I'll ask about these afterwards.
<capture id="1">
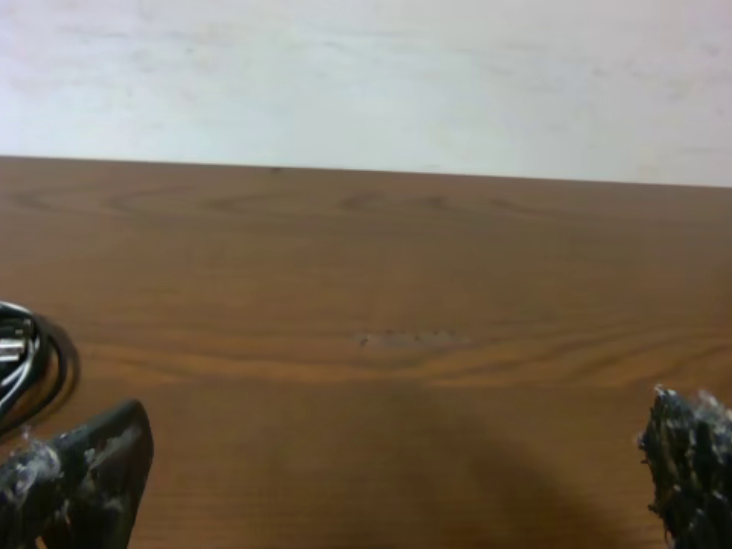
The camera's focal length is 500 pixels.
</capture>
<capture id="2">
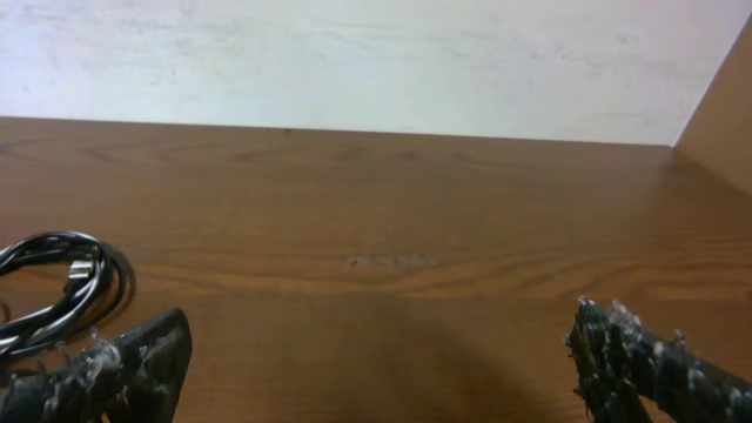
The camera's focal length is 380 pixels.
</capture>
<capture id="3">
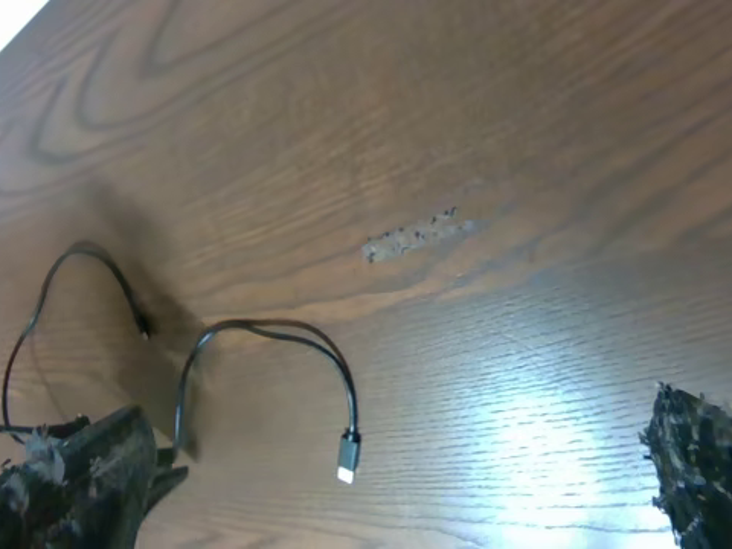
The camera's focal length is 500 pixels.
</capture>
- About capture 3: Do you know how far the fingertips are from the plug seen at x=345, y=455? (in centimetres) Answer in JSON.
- {"estimate_cm": 31}
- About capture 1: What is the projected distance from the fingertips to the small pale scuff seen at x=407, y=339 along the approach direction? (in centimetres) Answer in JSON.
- {"estimate_cm": 23}
